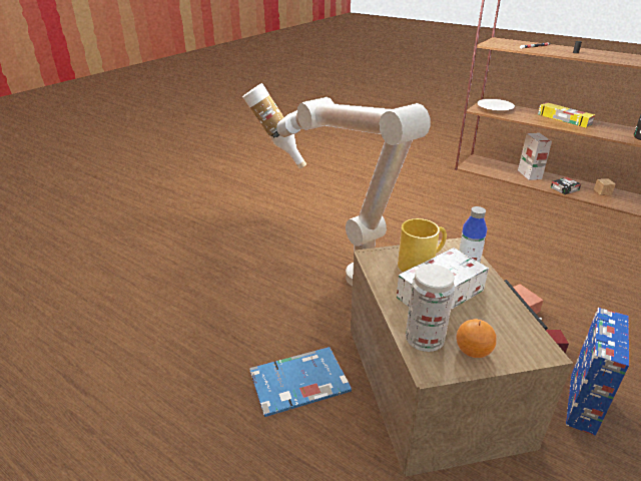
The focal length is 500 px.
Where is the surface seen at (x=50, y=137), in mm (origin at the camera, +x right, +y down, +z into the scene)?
(-1358, -517, 2503)

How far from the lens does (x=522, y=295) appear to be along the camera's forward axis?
4.554ft

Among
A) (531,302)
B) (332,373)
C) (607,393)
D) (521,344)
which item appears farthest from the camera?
(531,302)

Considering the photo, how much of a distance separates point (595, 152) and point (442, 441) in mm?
1926

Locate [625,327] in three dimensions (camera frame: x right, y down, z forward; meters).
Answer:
(0.634, 0.180, 1.034)

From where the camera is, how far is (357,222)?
137.5 centimetres

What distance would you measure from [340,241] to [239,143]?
3.241ft

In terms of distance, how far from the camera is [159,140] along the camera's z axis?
2.468 m

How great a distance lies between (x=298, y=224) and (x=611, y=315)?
1032 millimetres

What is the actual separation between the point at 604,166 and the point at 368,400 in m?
1.717

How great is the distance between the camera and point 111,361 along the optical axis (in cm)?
124.1

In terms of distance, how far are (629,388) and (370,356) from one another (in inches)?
24.30

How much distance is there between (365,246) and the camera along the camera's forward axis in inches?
55.93

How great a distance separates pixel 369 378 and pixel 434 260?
337 millimetres

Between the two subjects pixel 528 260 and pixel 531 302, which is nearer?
pixel 531 302

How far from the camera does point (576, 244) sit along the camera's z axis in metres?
1.686

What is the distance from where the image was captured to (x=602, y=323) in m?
1.045

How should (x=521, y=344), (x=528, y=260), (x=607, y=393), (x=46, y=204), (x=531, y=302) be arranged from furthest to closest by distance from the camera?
1. (x=46, y=204)
2. (x=528, y=260)
3. (x=531, y=302)
4. (x=607, y=393)
5. (x=521, y=344)

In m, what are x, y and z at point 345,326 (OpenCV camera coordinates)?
(0.066, 0.232, 1.347)

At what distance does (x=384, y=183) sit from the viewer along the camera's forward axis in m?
1.256

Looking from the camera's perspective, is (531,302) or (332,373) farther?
(531,302)

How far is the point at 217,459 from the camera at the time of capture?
1016 mm
